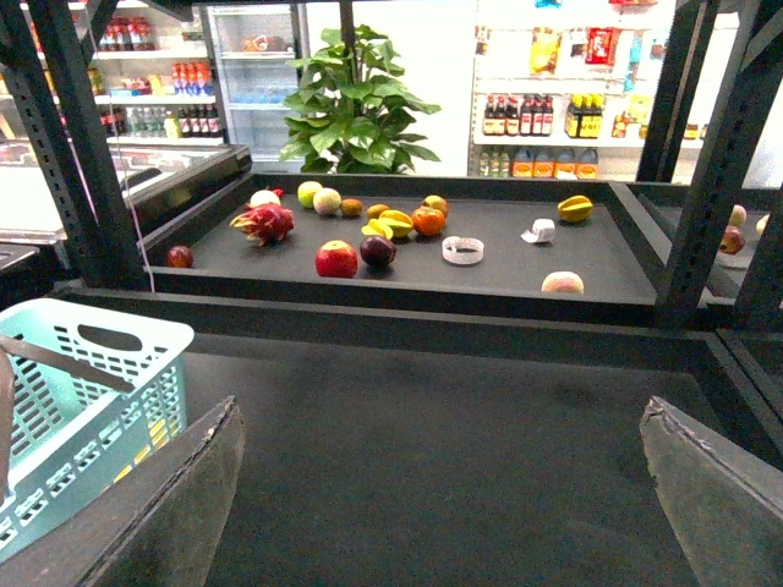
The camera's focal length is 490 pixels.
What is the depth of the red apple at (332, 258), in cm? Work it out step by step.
True size ≈ 8.9 cm
Opposite edges: (316, 257), (356, 260)
Apparent size = √((356 - 316)² + (260 - 257)²) = 40 px
Distance = focal length · true size / apparent size = 490 · 8.9 / 40 = 109.0 cm
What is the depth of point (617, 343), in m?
0.779
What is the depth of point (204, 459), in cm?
8.0
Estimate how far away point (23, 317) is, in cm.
63.6
